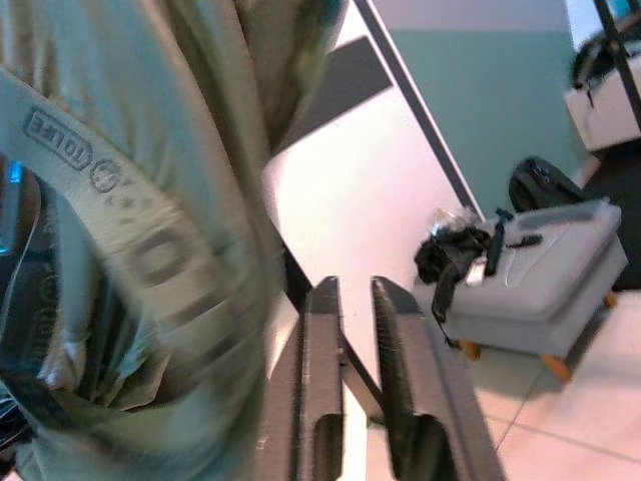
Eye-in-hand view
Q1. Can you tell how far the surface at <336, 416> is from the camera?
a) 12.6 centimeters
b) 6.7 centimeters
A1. b) 6.7 centimeters

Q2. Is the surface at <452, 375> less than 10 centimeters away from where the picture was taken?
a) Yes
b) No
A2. a) Yes

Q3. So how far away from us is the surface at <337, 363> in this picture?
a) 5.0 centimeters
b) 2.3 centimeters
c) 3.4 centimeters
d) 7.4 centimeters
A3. d) 7.4 centimeters

